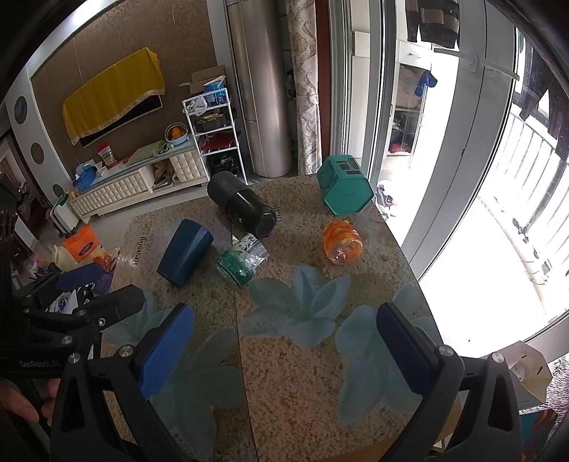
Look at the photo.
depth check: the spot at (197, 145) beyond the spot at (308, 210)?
yes
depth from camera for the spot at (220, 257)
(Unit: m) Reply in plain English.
Seen from the camera, the spot at (220, 257) lies at a depth of 0.34 meters.
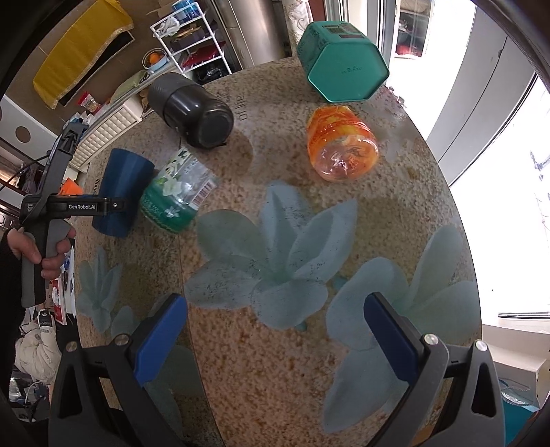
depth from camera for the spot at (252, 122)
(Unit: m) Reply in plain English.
Seen from the camera, the spot at (252, 122) lies at a depth of 0.26 meters.
